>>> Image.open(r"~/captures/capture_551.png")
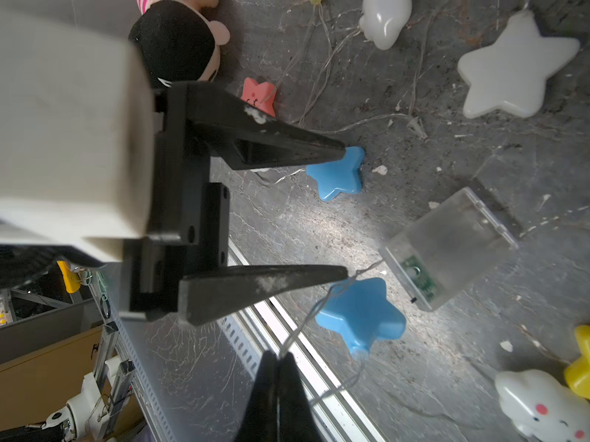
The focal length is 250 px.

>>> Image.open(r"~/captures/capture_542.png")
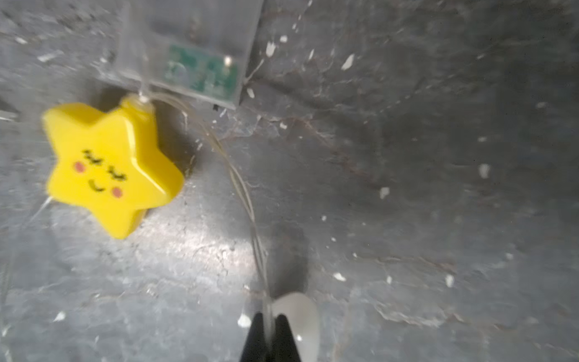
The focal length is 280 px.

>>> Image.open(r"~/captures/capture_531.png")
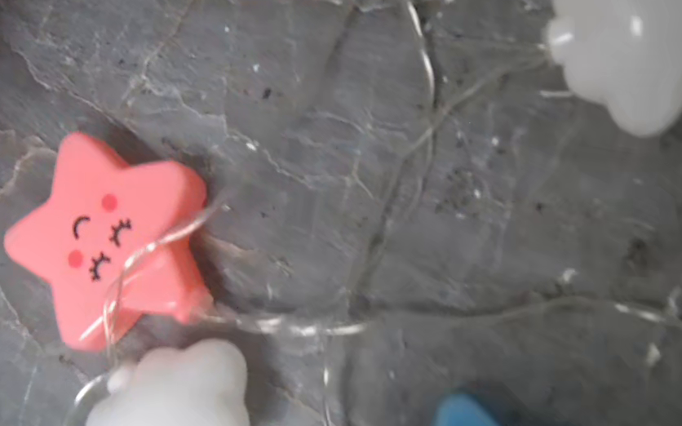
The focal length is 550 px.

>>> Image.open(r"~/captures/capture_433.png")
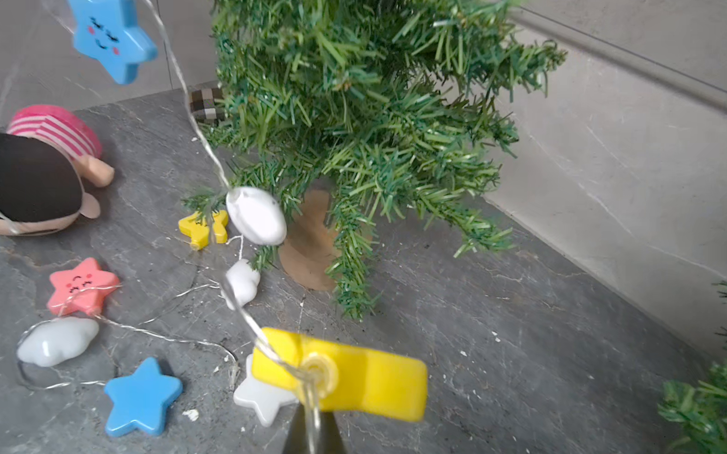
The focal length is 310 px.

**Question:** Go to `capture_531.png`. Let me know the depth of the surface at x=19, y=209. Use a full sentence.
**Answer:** The surface at x=19, y=209 has a depth from the camera of 18.3 centimeters.

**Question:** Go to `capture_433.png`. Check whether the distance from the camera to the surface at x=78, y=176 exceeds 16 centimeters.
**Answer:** Yep

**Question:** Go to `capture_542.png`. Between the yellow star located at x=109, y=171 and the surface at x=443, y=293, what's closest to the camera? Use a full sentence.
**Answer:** Of the yellow star located at x=109, y=171 and the surface at x=443, y=293, nearest the camera position is the yellow star located at x=109, y=171.

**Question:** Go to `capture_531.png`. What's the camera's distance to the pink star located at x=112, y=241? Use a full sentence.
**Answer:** Measured from the camera, the pink star located at x=112, y=241 is 15.7 centimeters away.

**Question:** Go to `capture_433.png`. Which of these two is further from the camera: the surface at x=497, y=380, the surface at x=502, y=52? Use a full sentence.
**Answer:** Comparing the surface at x=502, y=52 and the surface at x=497, y=380, the more distant object is the surface at x=497, y=380.

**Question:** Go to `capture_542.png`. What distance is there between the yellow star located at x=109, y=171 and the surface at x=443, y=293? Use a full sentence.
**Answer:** In the real scene, the yellow star located at x=109, y=171 and the surface at x=443, y=293 are separated by 17.4 centimeters, point to point.

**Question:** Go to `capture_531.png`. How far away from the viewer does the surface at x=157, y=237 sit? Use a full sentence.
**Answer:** The distance between the lens and the surface at x=157, y=237 is 15.4 centimeters.

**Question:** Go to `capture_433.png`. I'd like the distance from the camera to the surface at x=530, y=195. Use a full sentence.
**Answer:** The estimated depth of the surface at x=530, y=195 from the camera is 54.2 centimeters.

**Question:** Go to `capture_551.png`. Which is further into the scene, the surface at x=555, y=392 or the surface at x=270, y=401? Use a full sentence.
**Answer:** Of the surface at x=555, y=392 and the surface at x=270, y=401, the more remote from the camera is the surface at x=555, y=392.

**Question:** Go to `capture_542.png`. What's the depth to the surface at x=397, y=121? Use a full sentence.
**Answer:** Measured from the camera, the surface at x=397, y=121 is 13.7 centimeters away.

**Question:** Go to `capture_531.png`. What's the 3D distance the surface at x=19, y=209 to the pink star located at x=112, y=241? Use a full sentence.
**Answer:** The vector from the surface at x=19, y=209 to the pink star located at x=112, y=241 has a length of 4.7 centimeters.

